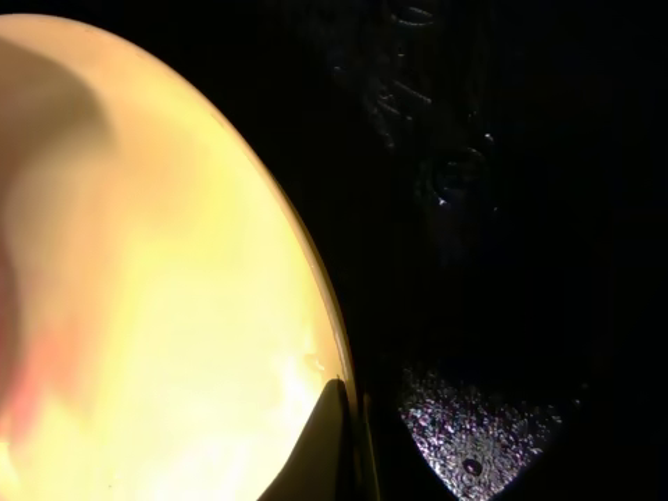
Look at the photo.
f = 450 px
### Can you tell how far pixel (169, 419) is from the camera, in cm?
12.9 cm.

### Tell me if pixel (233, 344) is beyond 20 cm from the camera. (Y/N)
N.

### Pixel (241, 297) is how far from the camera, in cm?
11.8 cm.

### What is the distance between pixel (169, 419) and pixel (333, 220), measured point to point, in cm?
7.5 cm.

